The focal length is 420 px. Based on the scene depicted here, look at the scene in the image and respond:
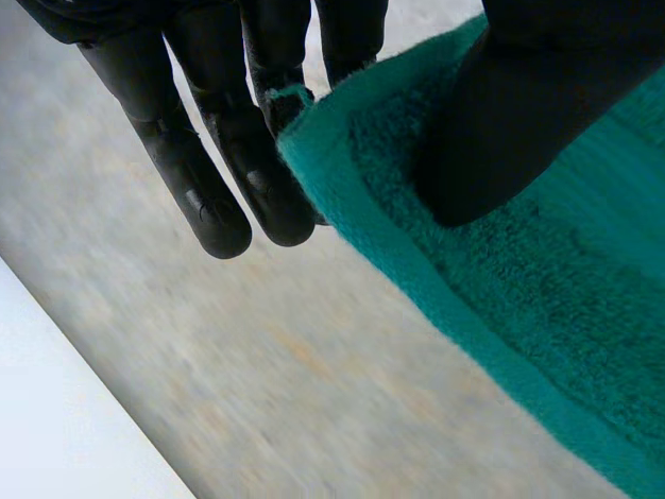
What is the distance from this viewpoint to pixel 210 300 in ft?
1.918

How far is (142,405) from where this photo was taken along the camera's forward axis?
599 millimetres

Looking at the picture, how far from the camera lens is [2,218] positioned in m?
0.721

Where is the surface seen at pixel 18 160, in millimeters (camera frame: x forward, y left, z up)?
(725, 547, 155)

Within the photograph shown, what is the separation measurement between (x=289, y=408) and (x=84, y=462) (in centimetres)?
29.3

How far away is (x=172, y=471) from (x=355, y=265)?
1.296 ft

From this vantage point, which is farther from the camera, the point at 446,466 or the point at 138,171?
the point at 138,171

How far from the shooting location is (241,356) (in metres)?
0.555

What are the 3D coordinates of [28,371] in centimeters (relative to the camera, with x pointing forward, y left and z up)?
(60.1, 44.1, -17.6)

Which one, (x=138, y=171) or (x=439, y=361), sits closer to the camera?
(x=439, y=361)

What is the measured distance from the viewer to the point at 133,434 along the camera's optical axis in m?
0.601

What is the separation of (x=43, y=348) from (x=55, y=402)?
94 millimetres

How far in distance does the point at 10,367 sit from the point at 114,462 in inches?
8.01

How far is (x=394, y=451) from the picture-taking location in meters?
0.459

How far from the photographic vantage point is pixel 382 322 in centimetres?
49.9

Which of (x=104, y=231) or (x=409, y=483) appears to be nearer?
(x=409, y=483)

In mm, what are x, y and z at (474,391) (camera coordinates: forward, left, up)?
(453, -155, -155)

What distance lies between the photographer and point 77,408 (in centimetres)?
59.8

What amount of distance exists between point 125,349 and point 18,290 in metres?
0.231

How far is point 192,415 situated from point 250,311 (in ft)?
0.539

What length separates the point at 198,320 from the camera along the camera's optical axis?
1.927ft
